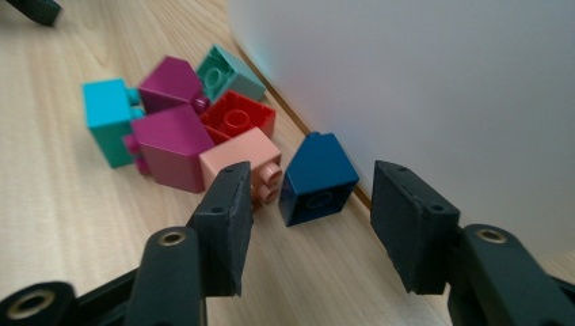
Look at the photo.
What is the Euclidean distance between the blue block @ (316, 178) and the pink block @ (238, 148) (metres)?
around 0.038 metres
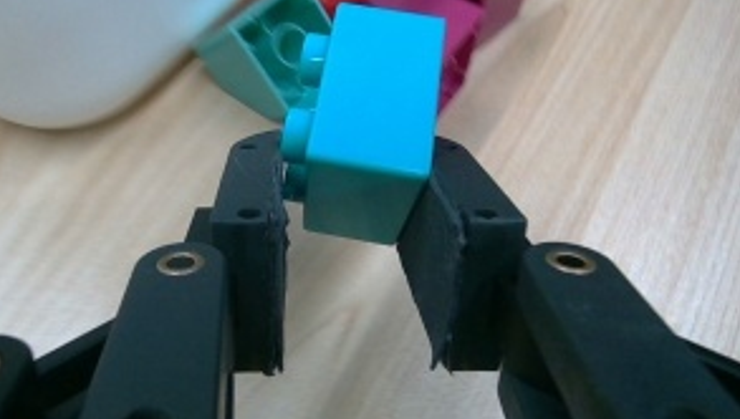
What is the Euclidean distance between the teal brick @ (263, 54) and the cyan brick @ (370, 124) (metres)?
around 0.091 metres
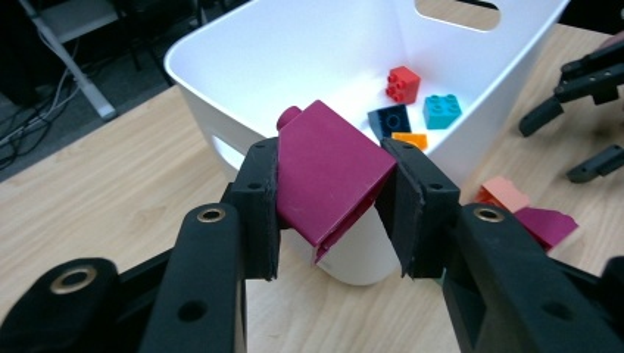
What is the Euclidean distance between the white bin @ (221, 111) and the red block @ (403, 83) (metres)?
around 0.242 metres
